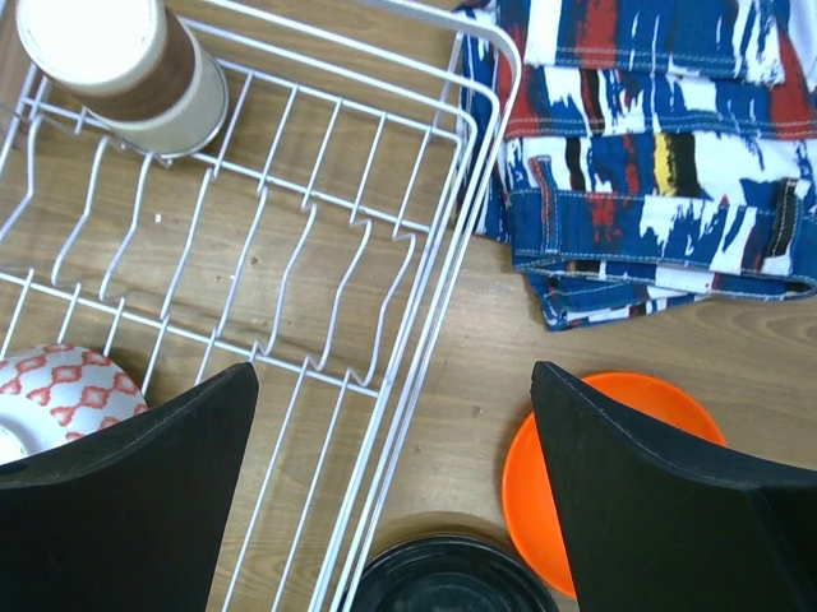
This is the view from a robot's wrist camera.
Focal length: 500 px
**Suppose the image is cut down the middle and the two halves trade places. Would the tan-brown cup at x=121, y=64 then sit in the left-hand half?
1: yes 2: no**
2

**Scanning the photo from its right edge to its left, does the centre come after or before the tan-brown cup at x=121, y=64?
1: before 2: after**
1

